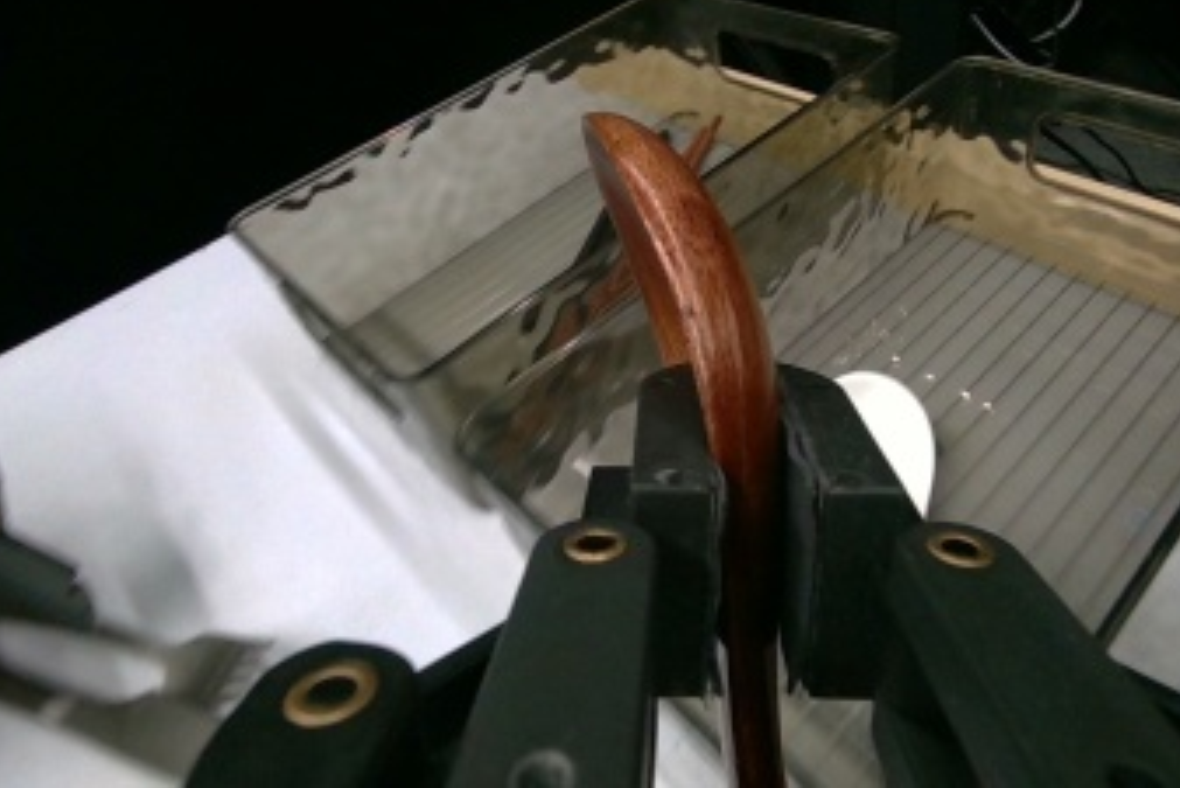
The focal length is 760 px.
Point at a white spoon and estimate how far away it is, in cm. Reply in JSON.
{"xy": [887, 408], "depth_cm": 25.9}
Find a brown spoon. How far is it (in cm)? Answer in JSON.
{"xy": [677, 236], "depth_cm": 8.9}
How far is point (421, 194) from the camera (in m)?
0.373
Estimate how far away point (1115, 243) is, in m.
0.305
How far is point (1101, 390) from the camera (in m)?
0.276
